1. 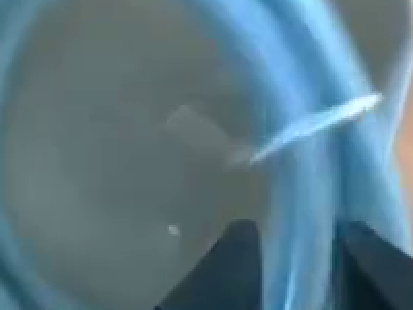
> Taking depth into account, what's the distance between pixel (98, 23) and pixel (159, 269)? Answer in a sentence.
The direct distance between pixel (98, 23) and pixel (159, 269) works out to 7.7 centimeters.
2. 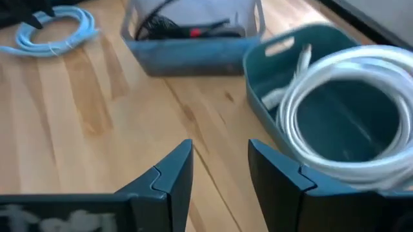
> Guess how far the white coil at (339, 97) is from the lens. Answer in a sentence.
The white coil at (339, 97) lies at roughly 29.8 centimeters from the camera.
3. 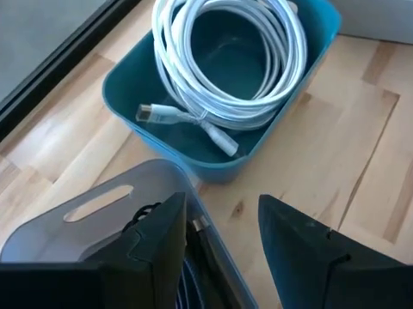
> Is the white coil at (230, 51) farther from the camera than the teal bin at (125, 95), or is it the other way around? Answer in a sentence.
Between the white coil at (230, 51) and the teal bin at (125, 95), the object deeper in the scene is the white coil.
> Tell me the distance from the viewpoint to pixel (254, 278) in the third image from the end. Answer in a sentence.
The z-distance from the camera to pixel (254, 278) in the third image from the end is 8.5 centimeters.
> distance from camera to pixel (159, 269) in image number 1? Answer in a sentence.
The estimated depth of pixel (159, 269) in image number 1 from the camera is 20.6 centimeters.
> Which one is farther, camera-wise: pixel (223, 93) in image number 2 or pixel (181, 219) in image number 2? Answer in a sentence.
Depth comparison of pixel (223, 93) in image number 2 and pixel (181, 219) in image number 2: the farther is pixel (223, 93) in image number 2.
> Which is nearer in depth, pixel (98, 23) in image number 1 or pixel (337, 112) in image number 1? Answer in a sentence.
Of pixel (98, 23) in image number 1 and pixel (337, 112) in image number 1, nearest the camera position is pixel (337, 112) in image number 1.
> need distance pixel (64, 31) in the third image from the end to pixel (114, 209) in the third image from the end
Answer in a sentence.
The segment joining pixel (64, 31) in the third image from the end and pixel (114, 209) in the third image from the end has a length of 5.5 centimeters.
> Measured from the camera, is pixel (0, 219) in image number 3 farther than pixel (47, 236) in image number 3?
yep
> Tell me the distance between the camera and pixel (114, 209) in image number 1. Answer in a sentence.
From the look of it, pixel (114, 209) in image number 1 is 20.5 centimeters from the camera.
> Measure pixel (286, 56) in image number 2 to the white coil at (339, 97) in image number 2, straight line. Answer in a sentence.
In the real scene, pixel (286, 56) in image number 2 and the white coil at (339, 97) in image number 2 are separated by 9.6 centimeters, point to point.
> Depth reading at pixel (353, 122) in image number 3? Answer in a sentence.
Pixel (353, 122) in image number 3 appears at a camera distance of 29.4 centimeters.
